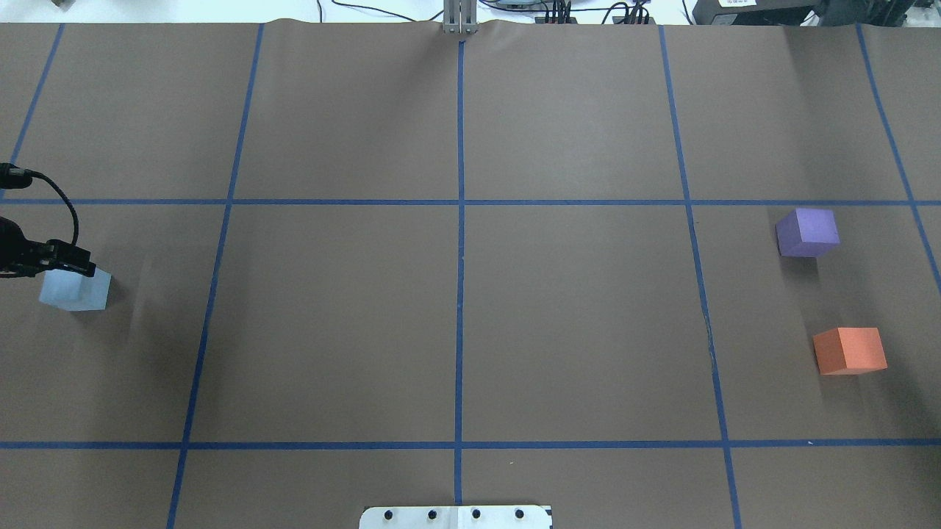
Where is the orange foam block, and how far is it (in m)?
(839, 351), 0.754 m
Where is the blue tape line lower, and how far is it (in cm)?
(3, 444), 74.3 cm
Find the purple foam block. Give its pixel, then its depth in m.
(804, 232), 0.822 m
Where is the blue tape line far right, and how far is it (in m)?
(920, 226), 0.894 m
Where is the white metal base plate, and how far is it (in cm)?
(460, 517), 71.0 cm
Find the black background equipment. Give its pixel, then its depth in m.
(829, 13), 1.143 m
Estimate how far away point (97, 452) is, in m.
0.75
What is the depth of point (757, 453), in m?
0.76
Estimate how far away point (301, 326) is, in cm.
82.2
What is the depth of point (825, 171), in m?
0.93
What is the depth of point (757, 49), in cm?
102.8
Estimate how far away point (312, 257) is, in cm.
86.2
